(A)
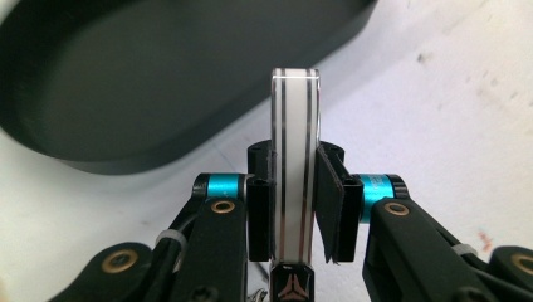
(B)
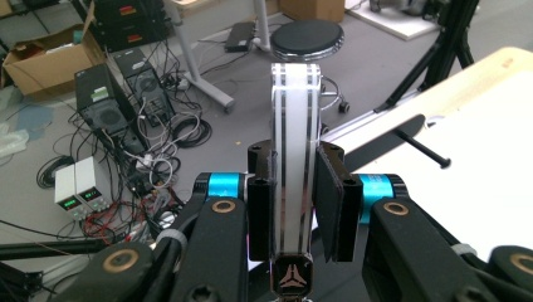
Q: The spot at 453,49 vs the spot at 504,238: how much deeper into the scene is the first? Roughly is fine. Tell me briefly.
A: By about 951 mm.
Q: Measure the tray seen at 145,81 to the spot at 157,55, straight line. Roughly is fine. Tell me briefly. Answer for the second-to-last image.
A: Just about 23 mm.
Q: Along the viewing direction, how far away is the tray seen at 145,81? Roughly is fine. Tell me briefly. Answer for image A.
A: Close to 196 mm.
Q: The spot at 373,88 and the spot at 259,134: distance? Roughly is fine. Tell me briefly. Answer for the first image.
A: Close to 94 mm.
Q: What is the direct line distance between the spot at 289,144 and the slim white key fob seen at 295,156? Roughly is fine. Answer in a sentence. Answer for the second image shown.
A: The distance is about 5 mm.
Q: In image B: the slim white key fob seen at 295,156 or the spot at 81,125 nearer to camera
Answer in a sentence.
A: The nearer one is the slim white key fob seen at 295,156.
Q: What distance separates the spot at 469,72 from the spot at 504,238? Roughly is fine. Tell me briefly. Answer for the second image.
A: 414 mm
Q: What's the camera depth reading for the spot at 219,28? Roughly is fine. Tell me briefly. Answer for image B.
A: Roughly 2486 mm.
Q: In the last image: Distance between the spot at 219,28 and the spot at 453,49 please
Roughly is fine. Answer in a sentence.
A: That's roughly 1895 mm.
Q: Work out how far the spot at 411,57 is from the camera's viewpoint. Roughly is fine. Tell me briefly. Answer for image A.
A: Maybe 218 mm.
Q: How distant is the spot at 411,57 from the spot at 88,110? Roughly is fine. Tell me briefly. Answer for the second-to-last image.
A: Estimated: 245 mm.
